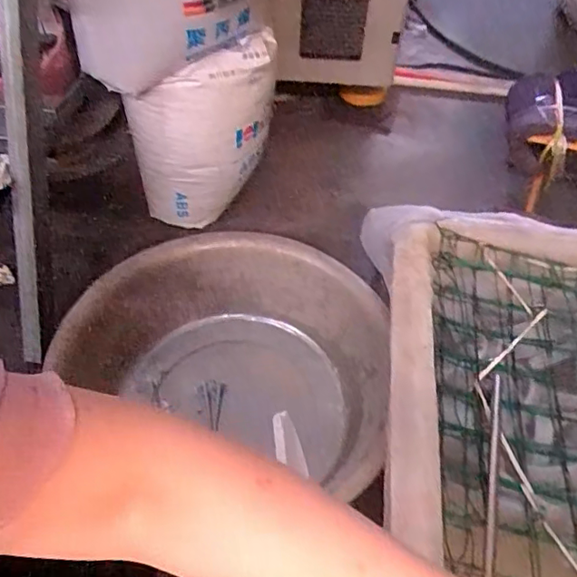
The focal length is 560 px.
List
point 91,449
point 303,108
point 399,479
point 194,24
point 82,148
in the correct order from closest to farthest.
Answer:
point 91,449 < point 399,479 < point 194,24 < point 82,148 < point 303,108

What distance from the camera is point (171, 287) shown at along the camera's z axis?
3.614ft

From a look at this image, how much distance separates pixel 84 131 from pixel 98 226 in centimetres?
24.2

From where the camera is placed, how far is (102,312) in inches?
43.61

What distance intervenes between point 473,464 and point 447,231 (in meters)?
0.382

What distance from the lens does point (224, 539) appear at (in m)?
0.276

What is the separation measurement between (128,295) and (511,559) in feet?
2.564

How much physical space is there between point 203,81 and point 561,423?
0.862m

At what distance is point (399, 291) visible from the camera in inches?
34.62

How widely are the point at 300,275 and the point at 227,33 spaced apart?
497mm

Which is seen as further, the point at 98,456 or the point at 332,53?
the point at 332,53

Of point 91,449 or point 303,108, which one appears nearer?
point 91,449

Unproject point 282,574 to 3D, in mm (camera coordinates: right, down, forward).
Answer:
(-3, 143, 282)

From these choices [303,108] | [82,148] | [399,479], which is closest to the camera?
[399,479]

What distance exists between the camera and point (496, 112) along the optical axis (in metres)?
1.522

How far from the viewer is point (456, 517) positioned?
703mm

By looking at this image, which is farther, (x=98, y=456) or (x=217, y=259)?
(x=217, y=259)

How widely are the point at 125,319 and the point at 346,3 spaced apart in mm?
838

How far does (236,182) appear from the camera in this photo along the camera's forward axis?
4.113 feet

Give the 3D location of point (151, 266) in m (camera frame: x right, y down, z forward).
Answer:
(-0.263, -0.043, 1.081)

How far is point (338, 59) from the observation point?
1.420 m

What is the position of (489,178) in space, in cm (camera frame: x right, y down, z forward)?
(52.8, -29.0, 148.4)

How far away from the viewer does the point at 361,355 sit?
40.57 inches
